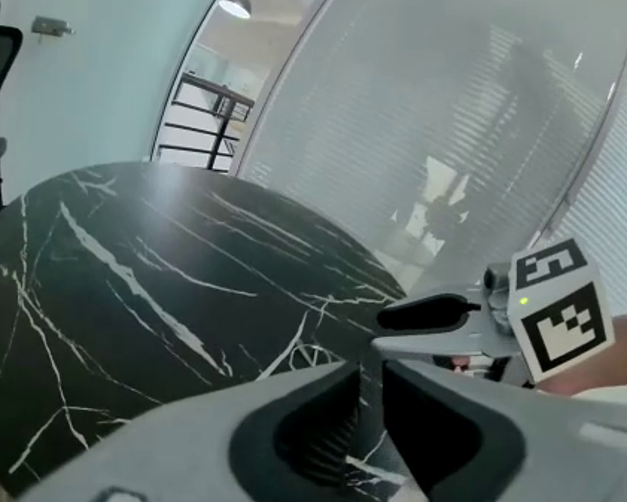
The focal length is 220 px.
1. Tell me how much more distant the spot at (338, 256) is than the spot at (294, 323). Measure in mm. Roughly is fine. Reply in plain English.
Roughly 240 mm farther from the camera.
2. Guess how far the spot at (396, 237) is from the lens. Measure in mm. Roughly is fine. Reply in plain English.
Approximately 694 mm.
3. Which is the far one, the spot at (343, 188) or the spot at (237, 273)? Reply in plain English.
The spot at (343, 188), it's more distant.
